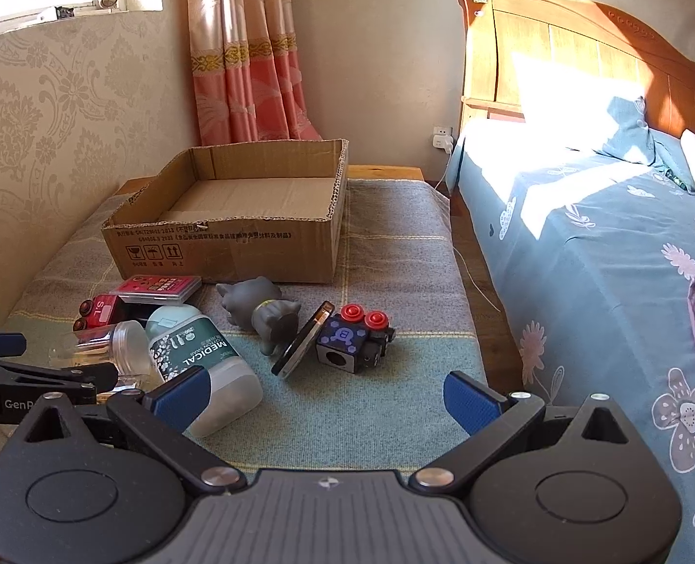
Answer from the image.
**Question:** depth of the grey figurine
[metres]
**Answer:** 0.28 metres.

**Question:** What's the camera's distance to the point at 535,134 in metres?
**Answer:** The point at 535,134 sits about 1.14 metres away.

**Question:** Give me the depth of the purple cube toy. [metres]
**Answer:** Around 0.28 metres.

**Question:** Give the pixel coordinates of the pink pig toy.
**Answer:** I can't spot any pink pig toy.

**Question:** What depth does the camera see the open cardboard box near 224,251 at in metres?
**Answer:** 0.34 metres or so.

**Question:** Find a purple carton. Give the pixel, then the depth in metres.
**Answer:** The camera can't see the purple carton from here.

**Question:** Answer this for the image: the point at 382,216 closer to the camera than the point at 430,9? Write 1 for yes and 0 for no.
**Answer:** 1

